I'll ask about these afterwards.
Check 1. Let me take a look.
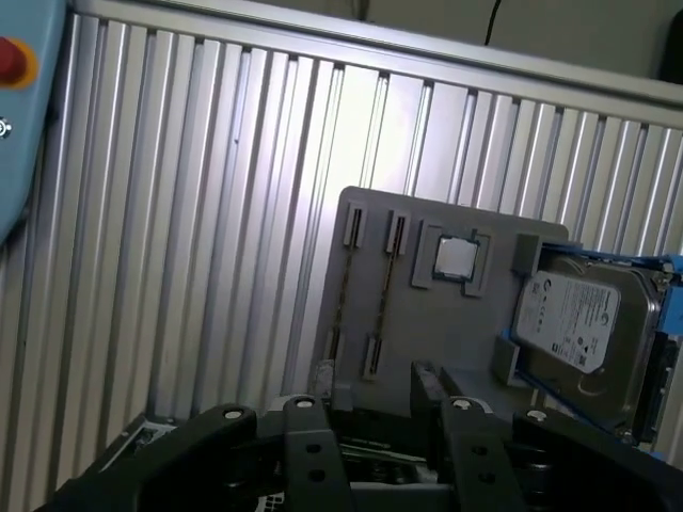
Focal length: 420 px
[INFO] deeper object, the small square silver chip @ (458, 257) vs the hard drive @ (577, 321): The small square silver chip
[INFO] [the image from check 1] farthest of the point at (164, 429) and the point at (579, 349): The point at (164, 429)
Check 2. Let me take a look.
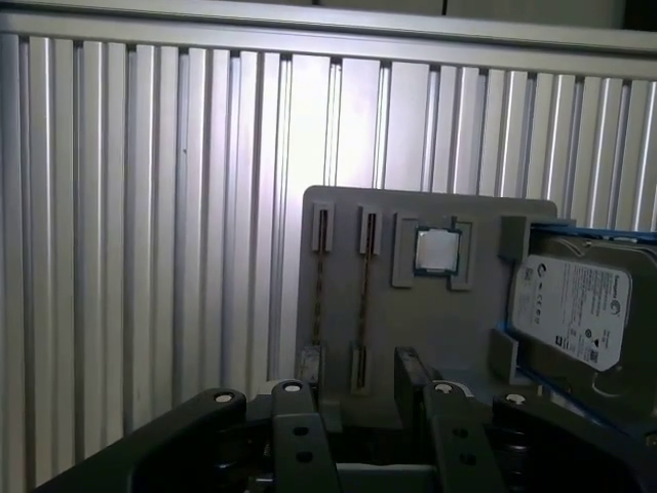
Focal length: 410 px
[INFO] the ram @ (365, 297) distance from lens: 12.6 inches
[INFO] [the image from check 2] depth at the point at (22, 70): 12.2 inches
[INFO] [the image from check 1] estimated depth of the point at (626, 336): 9.5 inches
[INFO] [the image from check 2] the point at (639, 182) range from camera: 13.2 inches
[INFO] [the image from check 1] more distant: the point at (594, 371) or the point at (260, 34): The point at (260, 34)
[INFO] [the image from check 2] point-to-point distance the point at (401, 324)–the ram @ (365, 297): 1.5 inches
